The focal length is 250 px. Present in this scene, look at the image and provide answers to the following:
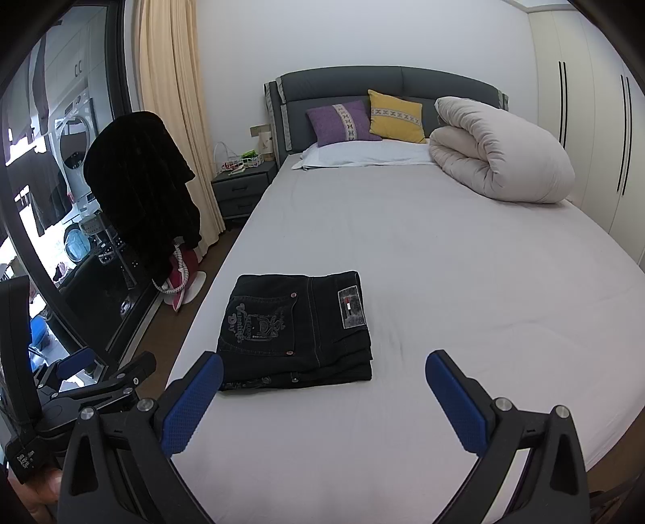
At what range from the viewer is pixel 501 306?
0.413m

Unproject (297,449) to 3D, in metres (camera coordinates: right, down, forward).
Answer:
(-0.034, 0.221, 0.267)

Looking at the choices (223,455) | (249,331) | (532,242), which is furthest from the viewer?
(532,242)

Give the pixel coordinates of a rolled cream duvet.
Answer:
(502, 151)

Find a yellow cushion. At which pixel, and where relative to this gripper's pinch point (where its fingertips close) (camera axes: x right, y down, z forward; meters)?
(397, 116), offset (0.484, -1.106, 1.207)

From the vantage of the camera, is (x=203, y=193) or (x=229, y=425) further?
(x=203, y=193)

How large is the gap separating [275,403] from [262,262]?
0.383 m

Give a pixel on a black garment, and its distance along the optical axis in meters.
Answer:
(141,190), 0.912 meters

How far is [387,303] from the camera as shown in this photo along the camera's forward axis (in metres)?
0.464

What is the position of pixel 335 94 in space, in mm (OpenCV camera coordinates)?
(80, -1262, 1367)

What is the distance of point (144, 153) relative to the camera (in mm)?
853

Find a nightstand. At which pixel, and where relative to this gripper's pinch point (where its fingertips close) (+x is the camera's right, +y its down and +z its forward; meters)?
(242, 188), offset (-0.589, -0.692, 1.523)

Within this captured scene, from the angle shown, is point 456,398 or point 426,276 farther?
point 426,276

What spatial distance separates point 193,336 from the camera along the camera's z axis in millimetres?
453

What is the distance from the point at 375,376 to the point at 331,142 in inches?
55.20

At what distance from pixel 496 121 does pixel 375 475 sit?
4.027ft

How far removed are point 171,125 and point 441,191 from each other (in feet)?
5.046

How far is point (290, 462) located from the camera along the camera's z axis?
0.253 meters

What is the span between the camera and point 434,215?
28.84 inches

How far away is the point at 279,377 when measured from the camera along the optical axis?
0.340m

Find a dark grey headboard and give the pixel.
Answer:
[383, 83]

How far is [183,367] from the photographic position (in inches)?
15.55

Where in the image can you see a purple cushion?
(343,122)
